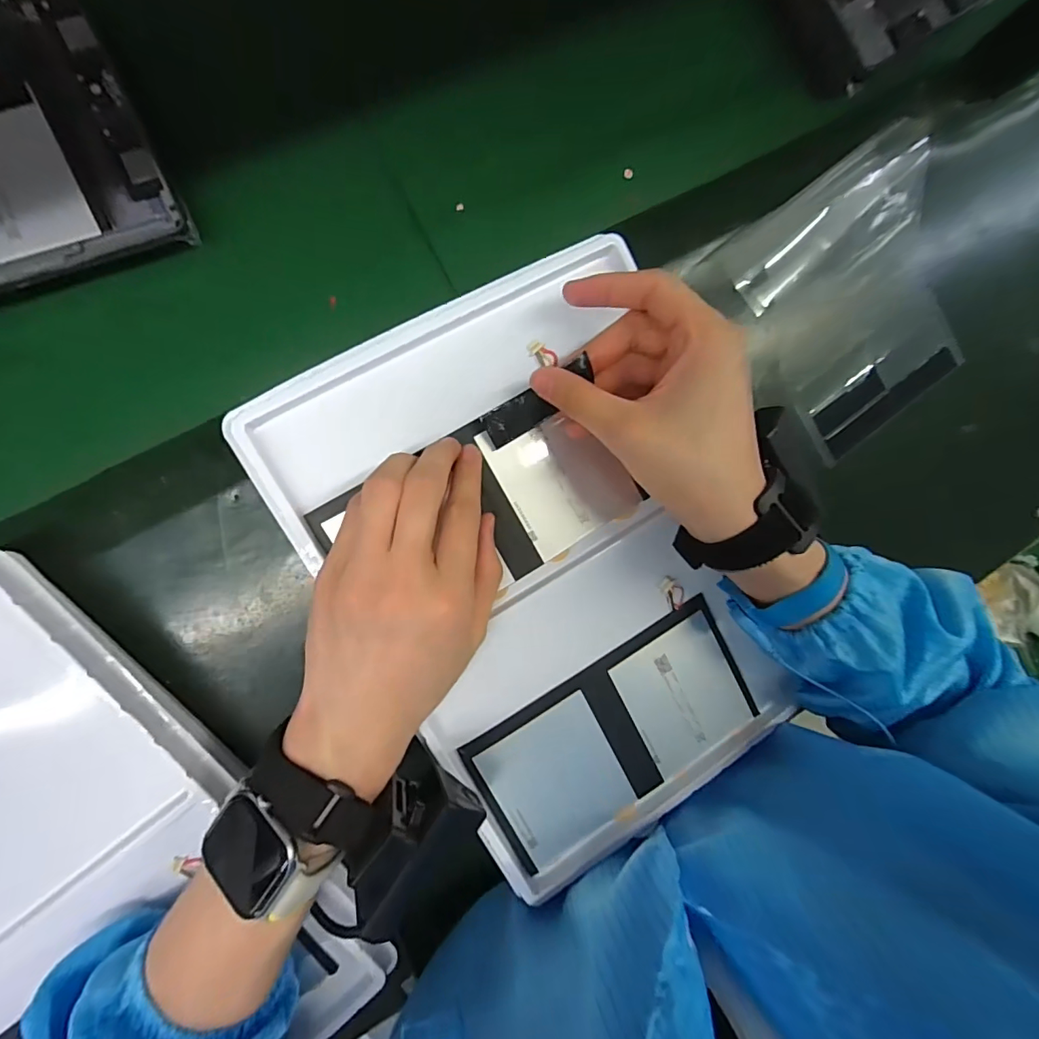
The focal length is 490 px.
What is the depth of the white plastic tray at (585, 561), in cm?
28.9
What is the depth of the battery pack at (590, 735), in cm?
30.5
